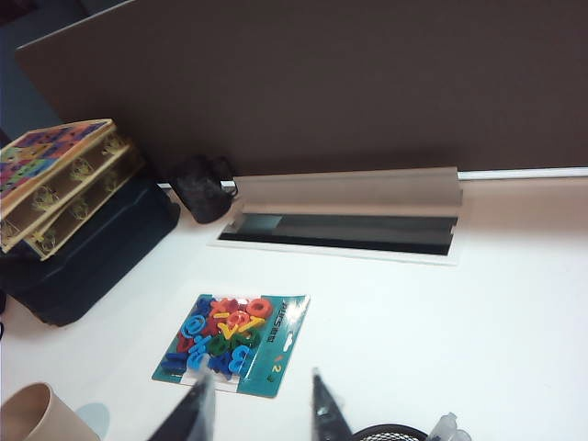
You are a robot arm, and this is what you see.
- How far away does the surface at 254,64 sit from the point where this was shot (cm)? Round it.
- roughly 56 centimetres
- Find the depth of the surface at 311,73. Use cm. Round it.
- roughly 54 centimetres
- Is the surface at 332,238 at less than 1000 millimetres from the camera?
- yes
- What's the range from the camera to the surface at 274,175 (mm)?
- roughly 705 millimetres
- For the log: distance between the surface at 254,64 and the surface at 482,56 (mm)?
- roughly 282 millimetres
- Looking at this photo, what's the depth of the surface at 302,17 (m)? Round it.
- roughly 0.49 metres
